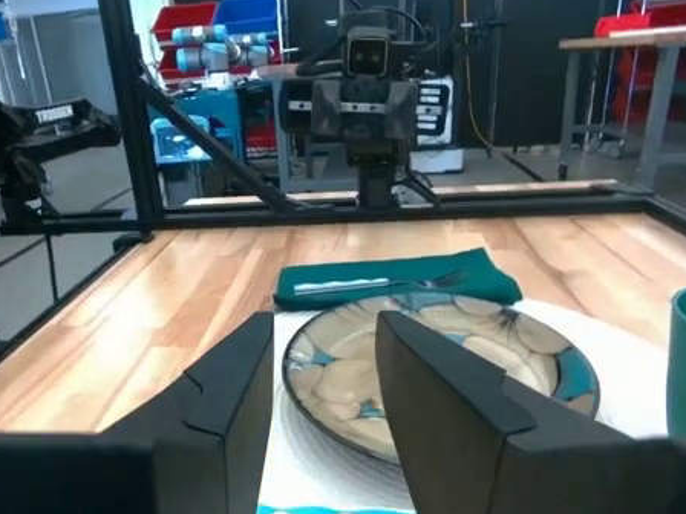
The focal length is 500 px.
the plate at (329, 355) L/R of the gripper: right
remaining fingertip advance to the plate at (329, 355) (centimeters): 25.1
